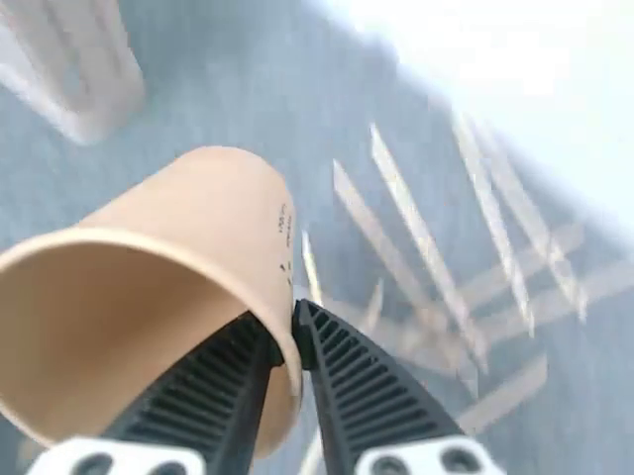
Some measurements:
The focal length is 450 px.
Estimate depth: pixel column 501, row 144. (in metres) About 0.404 metres from the camera.
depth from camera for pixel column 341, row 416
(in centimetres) Around 8.7 centimetres.
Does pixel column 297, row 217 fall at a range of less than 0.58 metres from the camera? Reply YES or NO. YES
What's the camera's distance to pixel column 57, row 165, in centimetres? Roughly 32.6 centimetres.
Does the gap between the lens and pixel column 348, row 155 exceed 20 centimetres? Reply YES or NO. YES
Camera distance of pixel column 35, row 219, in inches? Roughly 12.3 inches from the viewpoint.
